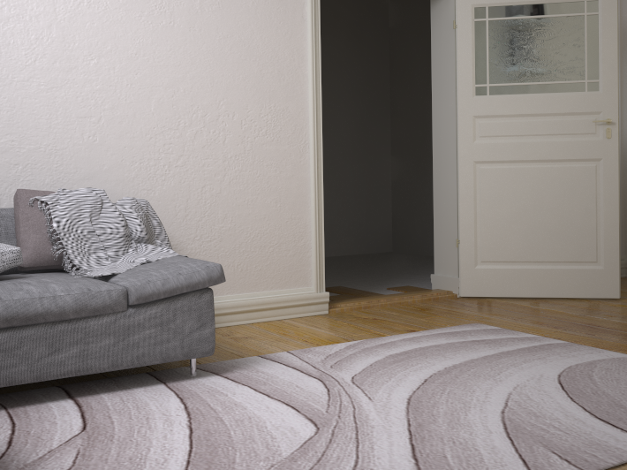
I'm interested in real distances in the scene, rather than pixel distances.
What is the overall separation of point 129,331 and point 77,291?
0.86 feet

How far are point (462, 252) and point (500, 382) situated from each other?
235cm

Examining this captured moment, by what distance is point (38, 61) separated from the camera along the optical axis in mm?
4082

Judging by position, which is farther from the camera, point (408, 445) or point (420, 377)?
point (420, 377)

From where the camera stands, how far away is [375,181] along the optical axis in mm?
9207

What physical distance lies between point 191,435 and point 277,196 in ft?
7.68

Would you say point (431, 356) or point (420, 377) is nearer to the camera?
point (420, 377)

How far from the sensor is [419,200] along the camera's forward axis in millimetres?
8854

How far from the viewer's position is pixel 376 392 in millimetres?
3083

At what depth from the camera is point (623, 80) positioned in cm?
635

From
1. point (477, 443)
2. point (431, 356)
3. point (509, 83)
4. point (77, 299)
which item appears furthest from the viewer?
point (509, 83)

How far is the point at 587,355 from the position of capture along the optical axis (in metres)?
3.59

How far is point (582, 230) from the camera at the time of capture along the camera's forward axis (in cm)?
525

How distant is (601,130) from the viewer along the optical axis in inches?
203

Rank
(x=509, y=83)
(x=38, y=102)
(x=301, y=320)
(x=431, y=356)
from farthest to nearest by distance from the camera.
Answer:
(x=509, y=83)
(x=301, y=320)
(x=38, y=102)
(x=431, y=356)

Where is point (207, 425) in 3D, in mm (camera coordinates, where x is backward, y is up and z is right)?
(-2745, -652, -362)

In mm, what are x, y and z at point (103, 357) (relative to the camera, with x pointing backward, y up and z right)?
(-3163, -479, -822)

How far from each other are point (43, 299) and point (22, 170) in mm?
1263

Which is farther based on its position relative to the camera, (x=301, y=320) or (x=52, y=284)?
(x=301, y=320)

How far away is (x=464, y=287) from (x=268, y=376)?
2.44 m

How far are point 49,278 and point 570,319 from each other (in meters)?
2.92

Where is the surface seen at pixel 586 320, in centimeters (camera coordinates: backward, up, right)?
(-454, -50, 161)

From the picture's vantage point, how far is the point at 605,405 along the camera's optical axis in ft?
9.19
